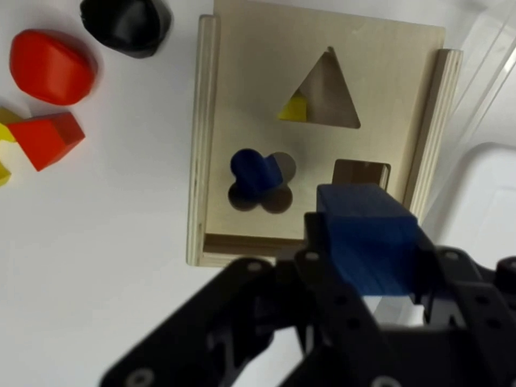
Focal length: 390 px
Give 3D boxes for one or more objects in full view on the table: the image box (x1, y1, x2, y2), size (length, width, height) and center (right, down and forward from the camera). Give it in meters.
- red block: [10, 30, 96, 105], [0.055, 0.048, 0.039], [-0.152, -0.097, 0.317] m
- red block: [8, 113, 85, 171], [0.038, 0.037, 0.038], [-0.165, -0.049, 0.334] m

